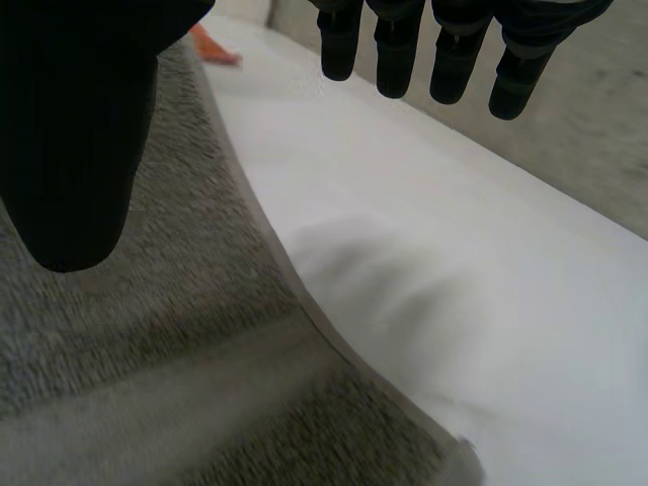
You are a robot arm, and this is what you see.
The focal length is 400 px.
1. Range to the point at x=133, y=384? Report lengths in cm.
Close to 15.4 cm.
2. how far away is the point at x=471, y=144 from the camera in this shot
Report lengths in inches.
Its depth is about 23.9 in.
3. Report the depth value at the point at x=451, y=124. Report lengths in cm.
It's 65.7 cm away.
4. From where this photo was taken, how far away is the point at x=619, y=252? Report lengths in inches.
Its depth is about 16.9 in.
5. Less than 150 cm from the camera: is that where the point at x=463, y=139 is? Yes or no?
Yes
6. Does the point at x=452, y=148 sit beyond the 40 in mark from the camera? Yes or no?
No
